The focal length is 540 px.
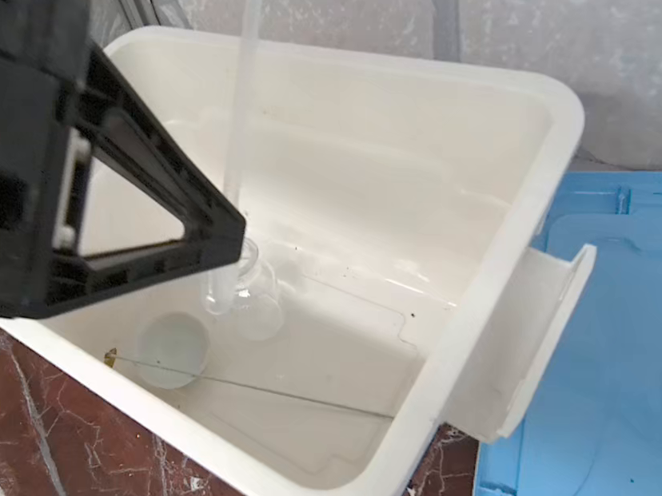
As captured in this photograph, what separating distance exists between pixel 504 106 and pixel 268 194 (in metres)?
0.21

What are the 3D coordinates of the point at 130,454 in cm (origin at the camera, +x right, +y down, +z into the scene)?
(-15.9, 15.4, 39.3)

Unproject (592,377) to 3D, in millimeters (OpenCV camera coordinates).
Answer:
(163, 81, 383)

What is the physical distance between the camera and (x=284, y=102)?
38.9 cm

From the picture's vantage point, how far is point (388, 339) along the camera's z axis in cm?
42.4

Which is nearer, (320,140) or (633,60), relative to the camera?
(320,140)

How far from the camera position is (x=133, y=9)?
68.4 centimetres

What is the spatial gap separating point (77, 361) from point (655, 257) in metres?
0.39

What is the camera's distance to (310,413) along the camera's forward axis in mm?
395

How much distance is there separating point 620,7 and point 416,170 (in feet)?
0.61

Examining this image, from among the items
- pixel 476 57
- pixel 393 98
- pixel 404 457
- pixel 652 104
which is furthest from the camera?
pixel 476 57

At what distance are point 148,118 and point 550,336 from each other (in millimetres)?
183

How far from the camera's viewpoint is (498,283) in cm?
23.9

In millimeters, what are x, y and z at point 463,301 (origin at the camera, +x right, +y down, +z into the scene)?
(51, 22, 236)

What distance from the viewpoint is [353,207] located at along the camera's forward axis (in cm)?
42.5

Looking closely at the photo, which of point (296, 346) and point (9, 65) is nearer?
point (9, 65)

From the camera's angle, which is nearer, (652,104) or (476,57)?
(652,104)

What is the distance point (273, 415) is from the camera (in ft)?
1.30

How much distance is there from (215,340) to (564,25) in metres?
0.34

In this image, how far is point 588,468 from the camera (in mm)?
349

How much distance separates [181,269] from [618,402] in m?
0.32

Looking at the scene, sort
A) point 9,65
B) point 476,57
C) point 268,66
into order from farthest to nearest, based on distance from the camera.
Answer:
point 476,57 → point 268,66 → point 9,65

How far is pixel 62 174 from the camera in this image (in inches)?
4.15
